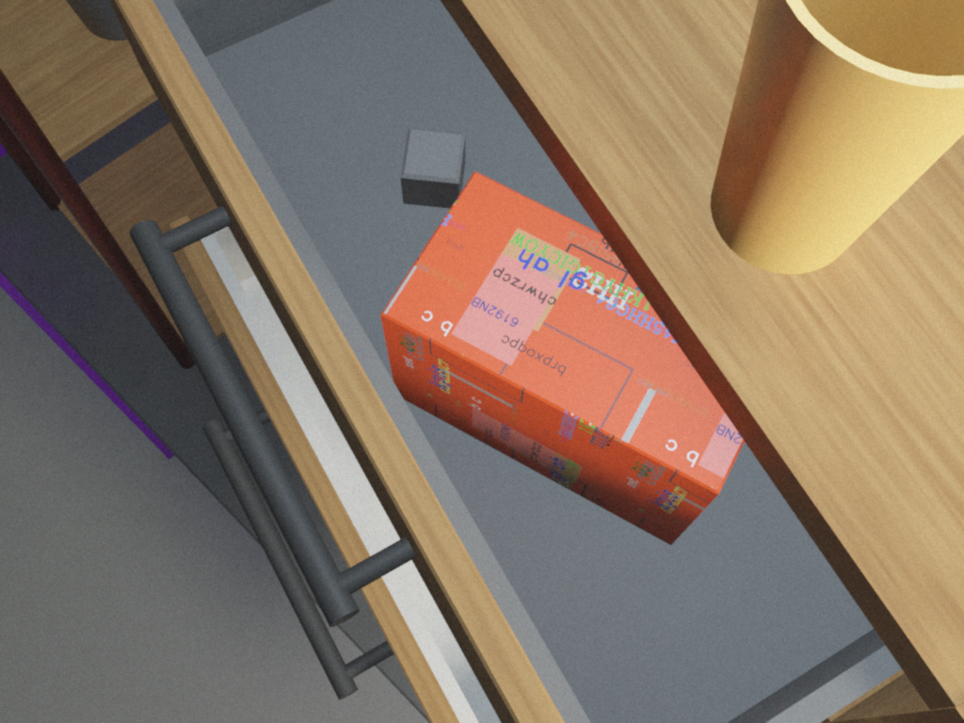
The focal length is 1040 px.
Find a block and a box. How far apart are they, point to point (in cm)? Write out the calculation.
Block: pixel (433, 168), depth ≈ 42.3 cm
Box: pixel (556, 361), depth ≈ 33.3 cm
Difference in the image plane ≈ 9.0 cm
Depth difference = 42.3 - 33.3 = 9.0 cm
Distance = √(difference in the image plane² + depth difference²) = √(9.0² + 9.0²) = 12.7 cm
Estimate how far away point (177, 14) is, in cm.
39.8
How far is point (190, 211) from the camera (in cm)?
92.4
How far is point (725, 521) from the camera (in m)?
0.40
